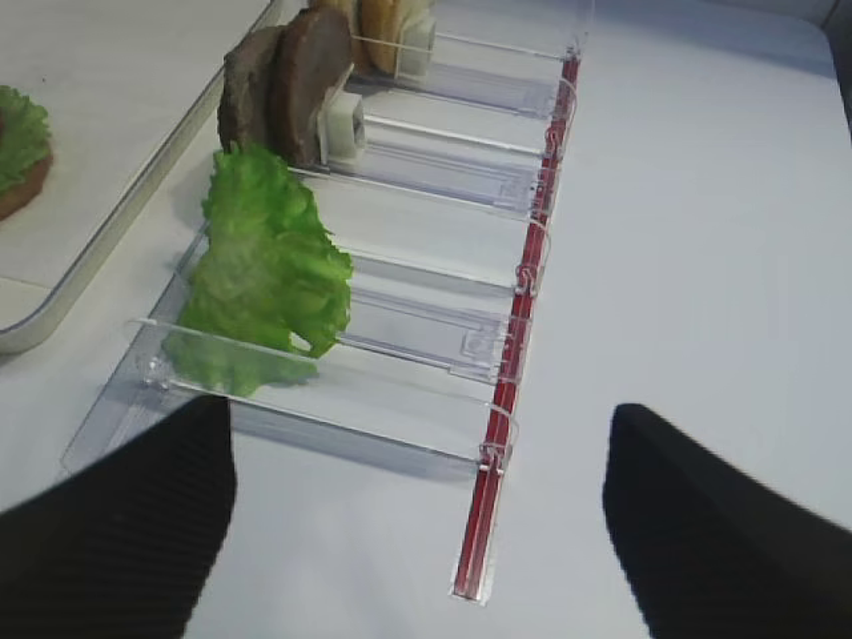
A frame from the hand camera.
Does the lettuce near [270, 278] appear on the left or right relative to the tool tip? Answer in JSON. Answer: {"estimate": "left"}
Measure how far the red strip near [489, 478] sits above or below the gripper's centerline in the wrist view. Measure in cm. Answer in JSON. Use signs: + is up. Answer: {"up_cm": -11.7}
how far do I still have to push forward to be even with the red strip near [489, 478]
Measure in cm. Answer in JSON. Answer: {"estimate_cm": 14.2}
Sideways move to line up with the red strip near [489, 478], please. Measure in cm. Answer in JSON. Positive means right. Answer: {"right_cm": 2.8}
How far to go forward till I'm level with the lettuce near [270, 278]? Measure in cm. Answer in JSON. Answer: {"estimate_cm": 16.7}
